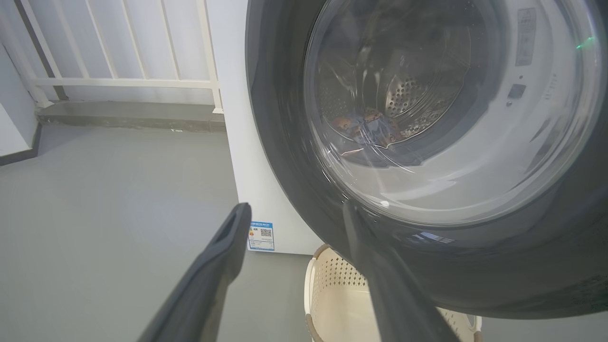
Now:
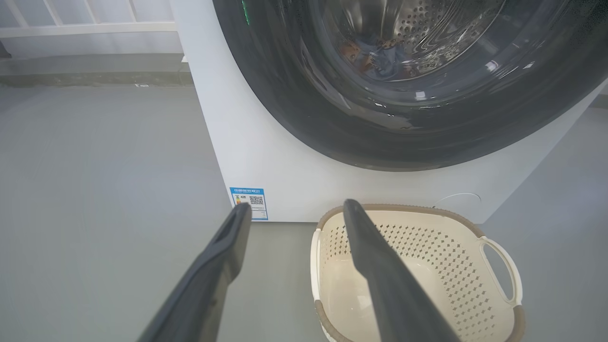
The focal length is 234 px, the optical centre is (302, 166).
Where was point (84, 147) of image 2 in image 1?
[124, 180]
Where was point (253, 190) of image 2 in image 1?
[264, 224]
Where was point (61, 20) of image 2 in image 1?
[117, 75]
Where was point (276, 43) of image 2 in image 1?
[287, 121]
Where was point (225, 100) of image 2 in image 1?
[250, 154]
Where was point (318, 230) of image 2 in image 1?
[313, 258]
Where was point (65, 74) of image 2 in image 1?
[114, 117]
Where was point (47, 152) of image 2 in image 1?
[92, 182]
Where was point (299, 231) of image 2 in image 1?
[297, 262]
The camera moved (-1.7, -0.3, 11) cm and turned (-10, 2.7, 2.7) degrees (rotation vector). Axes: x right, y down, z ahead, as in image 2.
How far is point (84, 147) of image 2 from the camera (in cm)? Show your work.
Same point in image 1: (124, 180)
Lens distortion: too large to triangulate
Depth by eye ~ 68.7 cm
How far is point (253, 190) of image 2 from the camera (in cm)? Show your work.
Same point in image 1: (264, 224)
Lens distortion: small
Corrected for the turn = (264, 224) rotated by (10, -2.7, -2.7) degrees = (256, 184)
Shift in y = 184 - 190 = -6 px, too small to triangulate
Depth by eye ~ 45.6 cm
